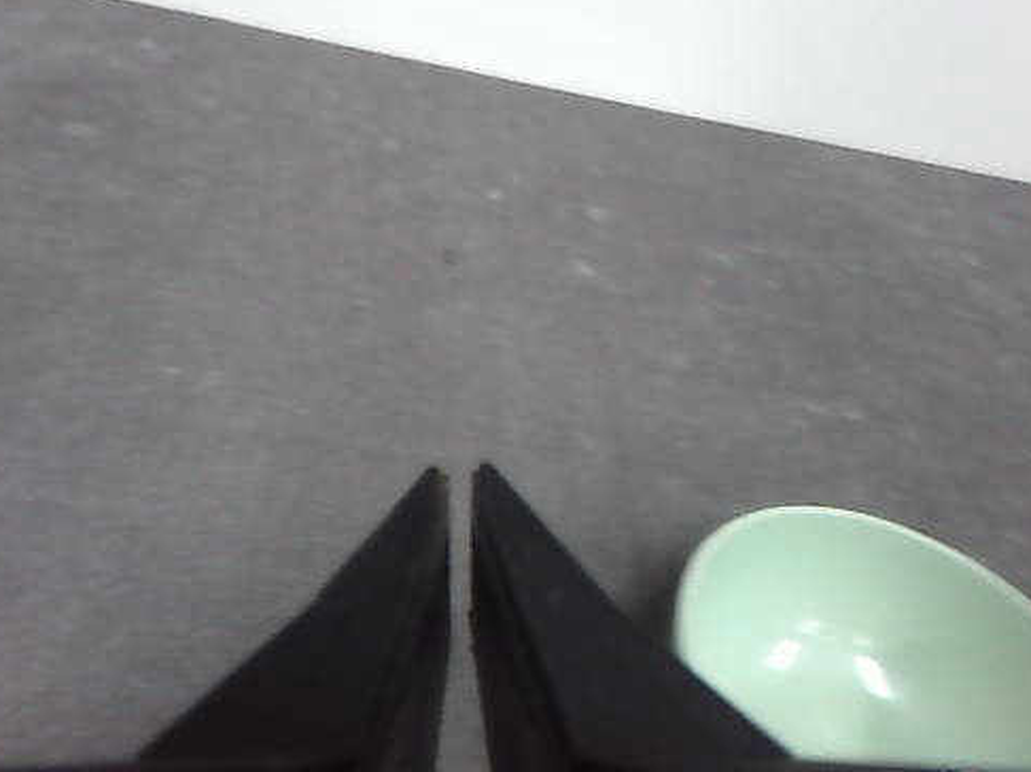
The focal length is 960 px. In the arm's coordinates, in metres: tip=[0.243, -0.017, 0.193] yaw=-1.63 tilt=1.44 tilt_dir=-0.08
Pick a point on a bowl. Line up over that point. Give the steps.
Bowl: at (892, 643)
Going straight down, the gripper lands: below the picture
Offset right in the picture ≈ 0.175 m
Offset up in the picture ≈ 0.131 m
Picture right, in the arm's axes = (cos(yaw), sin(yaw)) = (cos(-1.63), sin(-1.63)) = (-0.059, -0.998)
Picture up, in the arm's axes = (-sin(yaw), cos(yaw)) = (0.998, -0.059)
Move = offset right × picture right + offset up × picture up = 0.175 × (-0.059, -0.998) + 0.131 × (0.998, -0.059) = (0.120, -0.182) m
Goal = tip + move = (0.243, -0.017) + (0.120, -0.182) = (0.363, -0.199) m
Distance to move = √(0.120² + (-0.182)²) = 0.218 m
Lined up before the move (within 0.02 m)? 0.218 ≥ 0.02, so no
